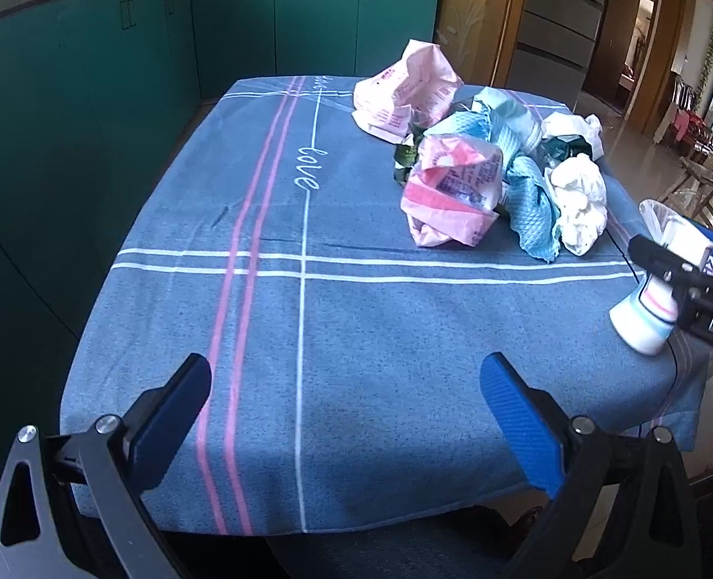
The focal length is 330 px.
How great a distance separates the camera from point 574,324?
0.18 meters

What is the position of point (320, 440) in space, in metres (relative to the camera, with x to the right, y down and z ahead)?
(-0.016, 0.069, 0.139)

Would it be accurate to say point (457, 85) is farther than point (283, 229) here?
Yes

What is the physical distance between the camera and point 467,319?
18.3 cm

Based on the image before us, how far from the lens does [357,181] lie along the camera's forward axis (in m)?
0.26

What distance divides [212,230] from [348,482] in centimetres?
17.8

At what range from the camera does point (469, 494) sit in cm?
15.1

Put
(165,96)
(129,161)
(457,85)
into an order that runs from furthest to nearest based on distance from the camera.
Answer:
(165,96), (129,161), (457,85)

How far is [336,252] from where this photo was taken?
208 mm

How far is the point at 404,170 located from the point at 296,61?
1.60m

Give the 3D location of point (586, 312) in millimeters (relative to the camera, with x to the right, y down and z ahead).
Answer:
(163, 20, 192)

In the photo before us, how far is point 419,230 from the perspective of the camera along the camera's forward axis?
0.685ft

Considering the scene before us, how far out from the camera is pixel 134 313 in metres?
0.17

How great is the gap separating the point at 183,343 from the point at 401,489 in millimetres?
136

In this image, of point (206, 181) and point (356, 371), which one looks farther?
point (206, 181)

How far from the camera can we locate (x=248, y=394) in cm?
14.7

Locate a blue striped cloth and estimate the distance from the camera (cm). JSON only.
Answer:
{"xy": [358, 337], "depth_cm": 17.2}

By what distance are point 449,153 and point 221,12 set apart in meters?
1.71
